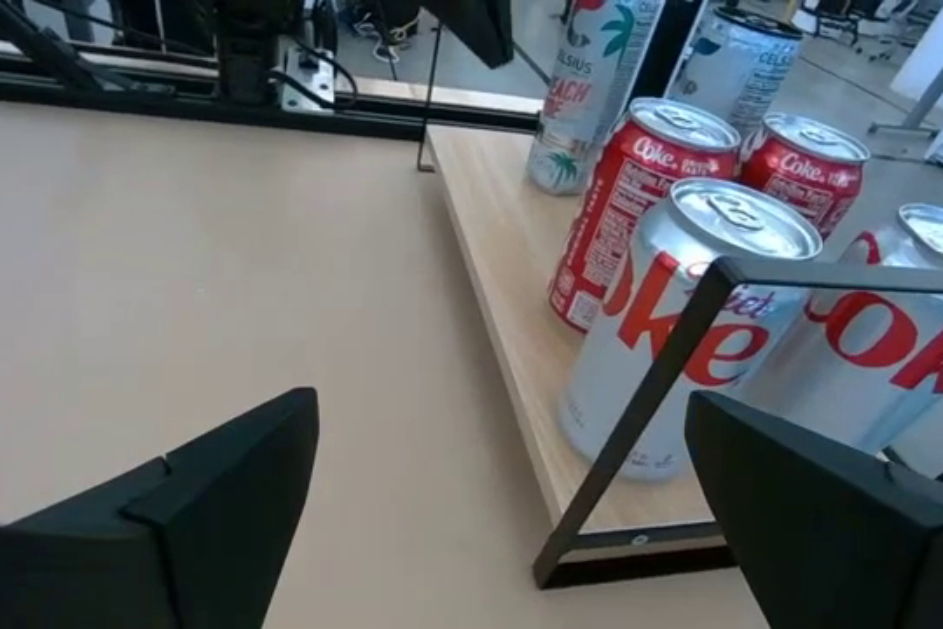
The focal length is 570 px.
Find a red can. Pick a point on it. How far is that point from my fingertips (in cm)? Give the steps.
Where the fingertips would meet: pixel (508, 414), depth ~ 10.9 cm
Red can: pixel (673, 142), depth ~ 25.3 cm
Forward = object depth - fingertip depth = 25.3 - 10.9 = 14.4 cm
Right of the fingertips ~ 8.8 cm
Down from the fingertips ~ -9.7 cm
Total distance = sqrt(forward**2 + right**2 + down**2) = sqrt(14.4**2 + 8.8**2 + (-9.7)**2) = 19.5 cm
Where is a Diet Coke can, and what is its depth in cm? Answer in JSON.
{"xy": [877, 350], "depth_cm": 22.8}
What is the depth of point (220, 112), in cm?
54.5
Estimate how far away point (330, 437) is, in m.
0.296
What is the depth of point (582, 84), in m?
0.405
